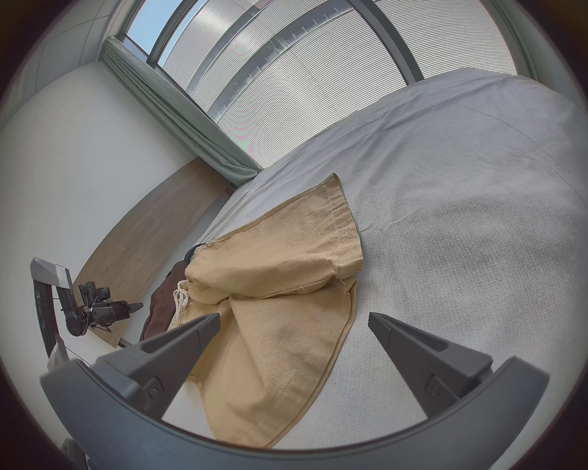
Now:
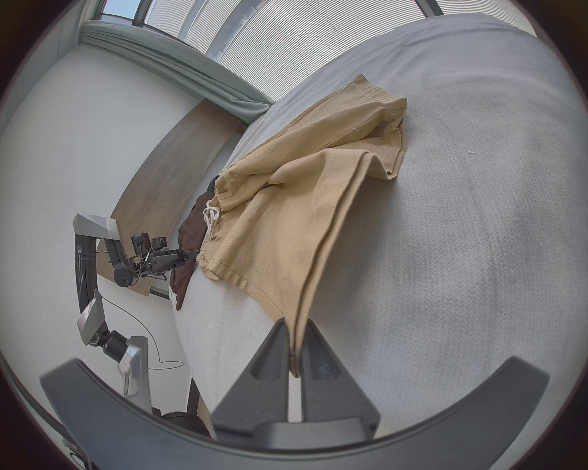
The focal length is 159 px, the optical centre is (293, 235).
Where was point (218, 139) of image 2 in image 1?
[206, 198]
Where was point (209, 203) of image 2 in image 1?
[180, 284]
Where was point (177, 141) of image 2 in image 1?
[166, 196]
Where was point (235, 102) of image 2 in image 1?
[226, 165]
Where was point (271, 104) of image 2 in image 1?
[259, 171]
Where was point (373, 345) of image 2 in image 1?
out of view
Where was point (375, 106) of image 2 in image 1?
[326, 266]
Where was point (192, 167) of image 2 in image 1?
[176, 224]
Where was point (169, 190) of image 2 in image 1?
[150, 245]
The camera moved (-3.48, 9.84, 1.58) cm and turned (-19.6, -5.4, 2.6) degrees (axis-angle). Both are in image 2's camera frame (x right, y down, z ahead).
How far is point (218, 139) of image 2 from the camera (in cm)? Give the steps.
Match in image 1: (206, 198)
Lens distortion: too large to triangulate
Depth ≈ 104.6 cm
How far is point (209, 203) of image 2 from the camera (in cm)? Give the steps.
Match in image 1: (180, 284)
Lens distortion: too large to triangulate
Depth ≈ 39.7 cm
